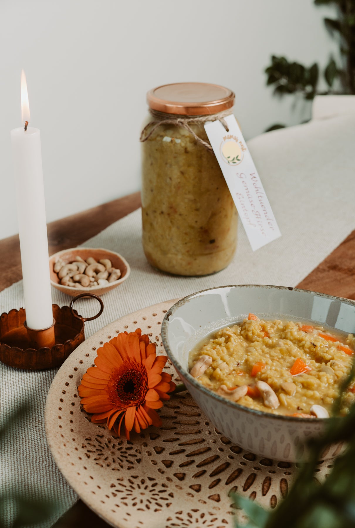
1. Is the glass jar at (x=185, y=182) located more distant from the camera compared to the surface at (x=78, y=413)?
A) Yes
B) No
A) Yes
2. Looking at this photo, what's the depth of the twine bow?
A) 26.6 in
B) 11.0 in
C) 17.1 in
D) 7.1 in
A) 26.6 in
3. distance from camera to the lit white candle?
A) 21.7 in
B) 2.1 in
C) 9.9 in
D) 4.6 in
A) 21.7 in
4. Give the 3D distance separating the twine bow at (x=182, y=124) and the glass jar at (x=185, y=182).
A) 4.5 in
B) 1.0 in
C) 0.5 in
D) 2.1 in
D) 2.1 in
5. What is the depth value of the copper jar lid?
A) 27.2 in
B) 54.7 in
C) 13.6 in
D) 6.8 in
A) 27.2 in
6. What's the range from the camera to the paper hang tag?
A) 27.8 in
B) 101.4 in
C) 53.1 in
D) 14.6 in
A) 27.8 in
